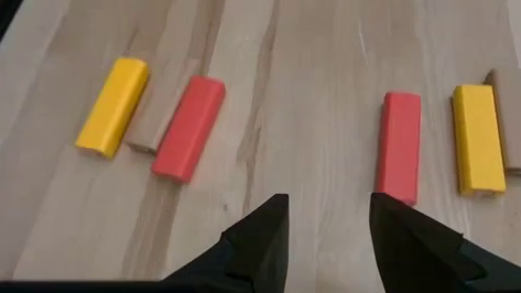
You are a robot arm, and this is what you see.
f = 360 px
what depth is the yellow block @ (110,116) at
=> approx. 0.247 meters
Edge to edge, how wide is the red block @ (183,142)?
=> approx. 0.025 meters
Measure the width of the yellow block @ (110,116) from the image.
=> approx. 0.026 meters
Length of the red block @ (183,142) (longest side)?
=> approx. 0.074 meters
So how far away from us is the red block @ (183,142) in this picture?
=> approx. 0.236 meters
How long would a straight line from the red block @ (183,142) to the yellow block @ (110,116) be?
=> approx. 0.059 meters
